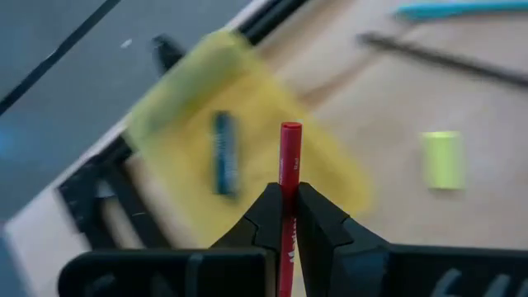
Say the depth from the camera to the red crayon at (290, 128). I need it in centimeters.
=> 9.1 cm or so.
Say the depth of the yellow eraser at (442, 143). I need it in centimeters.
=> 23.2 cm or so.
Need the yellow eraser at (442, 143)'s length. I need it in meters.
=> I make the yellow eraser at (442, 143) about 0.049 m.
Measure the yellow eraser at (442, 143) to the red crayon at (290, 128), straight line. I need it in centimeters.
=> About 20.2 cm, straight-line.
